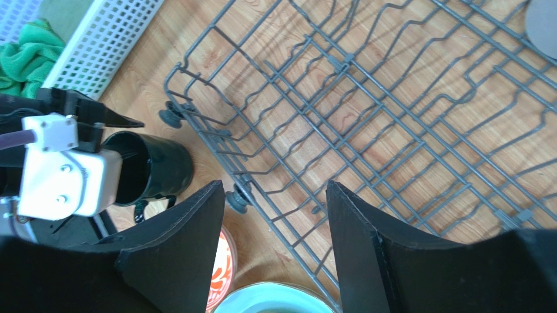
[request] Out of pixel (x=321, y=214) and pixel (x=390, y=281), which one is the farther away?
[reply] pixel (x=321, y=214)
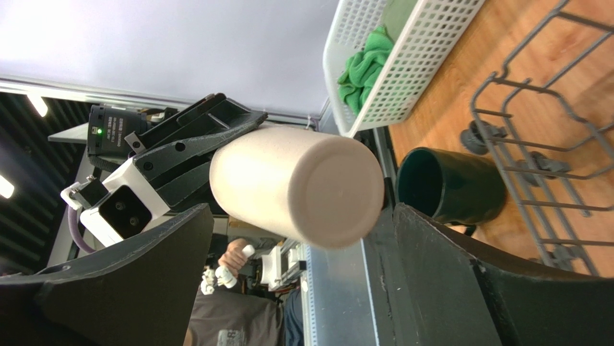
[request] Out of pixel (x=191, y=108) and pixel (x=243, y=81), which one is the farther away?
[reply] pixel (x=243, y=81)
